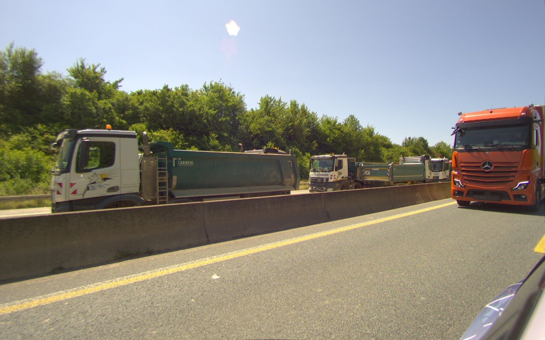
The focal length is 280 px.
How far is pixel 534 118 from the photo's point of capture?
9786 millimetres

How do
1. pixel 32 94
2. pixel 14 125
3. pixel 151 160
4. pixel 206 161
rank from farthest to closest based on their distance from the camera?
1. pixel 32 94
2. pixel 14 125
3. pixel 206 161
4. pixel 151 160

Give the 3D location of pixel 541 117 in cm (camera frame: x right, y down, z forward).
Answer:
(986, -172, 1019)

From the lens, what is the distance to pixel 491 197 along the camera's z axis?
33.5 ft

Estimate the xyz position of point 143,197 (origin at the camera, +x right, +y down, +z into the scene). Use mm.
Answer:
(-3728, 889, 8350)

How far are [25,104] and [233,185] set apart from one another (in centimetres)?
2957

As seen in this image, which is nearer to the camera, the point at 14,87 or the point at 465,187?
the point at 465,187

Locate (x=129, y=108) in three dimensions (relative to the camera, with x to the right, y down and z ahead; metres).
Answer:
(-15.81, -6.37, 31.97)

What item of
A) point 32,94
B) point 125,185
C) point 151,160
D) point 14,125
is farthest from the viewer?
point 32,94

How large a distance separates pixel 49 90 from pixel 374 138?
55.7 meters

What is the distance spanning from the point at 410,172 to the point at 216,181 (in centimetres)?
1681

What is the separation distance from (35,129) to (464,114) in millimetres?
32573

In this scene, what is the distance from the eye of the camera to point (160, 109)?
1267 inches

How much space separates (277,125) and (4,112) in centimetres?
2972

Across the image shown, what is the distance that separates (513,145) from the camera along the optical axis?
388 inches

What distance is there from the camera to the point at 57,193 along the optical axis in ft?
23.2

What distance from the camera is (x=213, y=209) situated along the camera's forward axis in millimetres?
6077

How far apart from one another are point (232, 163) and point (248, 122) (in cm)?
3031

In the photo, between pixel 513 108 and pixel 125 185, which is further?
pixel 513 108

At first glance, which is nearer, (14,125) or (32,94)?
(14,125)

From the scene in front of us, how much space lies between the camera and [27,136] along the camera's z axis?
24.4 m

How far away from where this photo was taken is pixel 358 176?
68.7ft

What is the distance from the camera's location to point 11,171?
20.1 m
